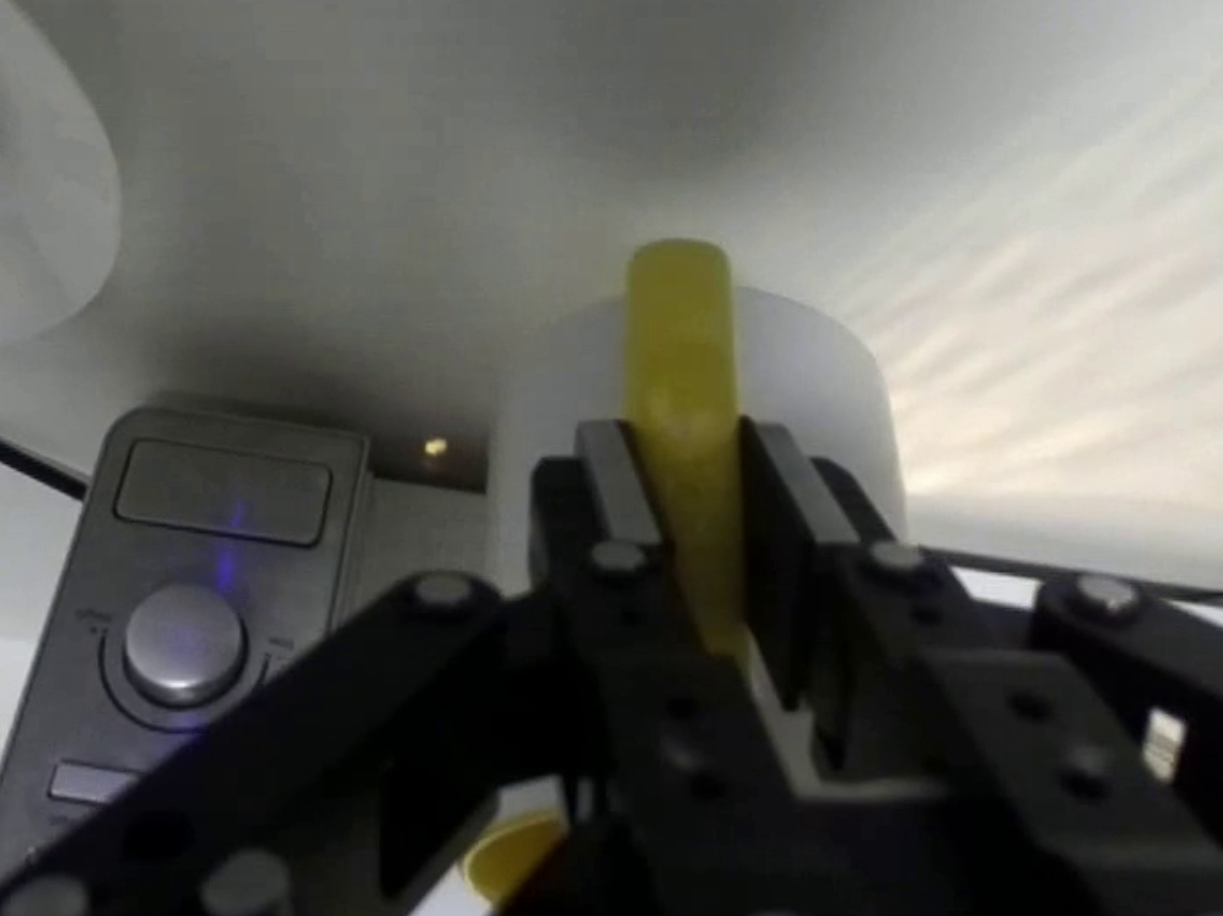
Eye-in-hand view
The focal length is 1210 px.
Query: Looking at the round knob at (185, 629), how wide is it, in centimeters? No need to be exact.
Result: 3 cm
